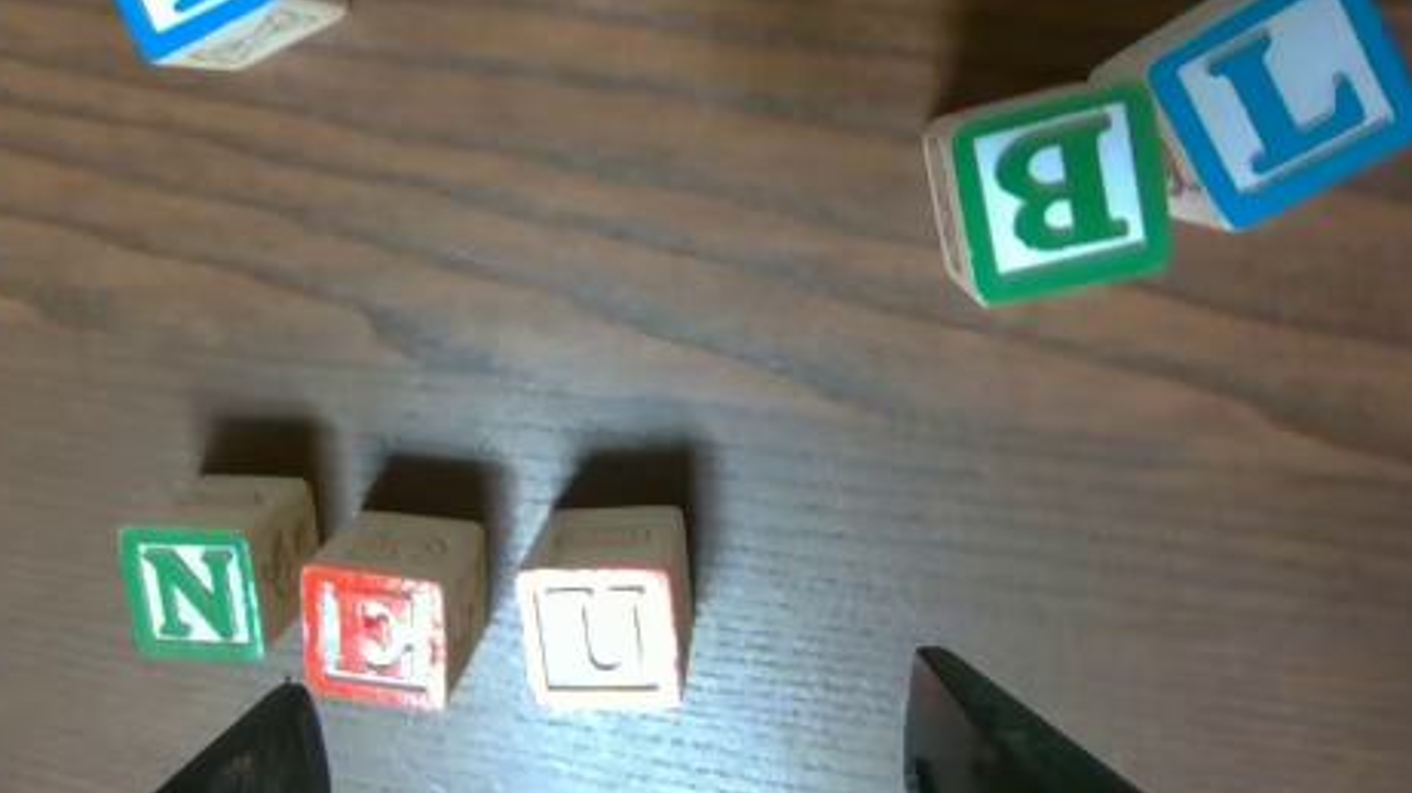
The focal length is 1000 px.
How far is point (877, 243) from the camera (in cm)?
19.1
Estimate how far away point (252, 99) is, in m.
0.206
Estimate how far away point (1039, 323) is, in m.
0.190
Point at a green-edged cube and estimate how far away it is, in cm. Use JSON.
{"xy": [1049, 197], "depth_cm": 15.5}
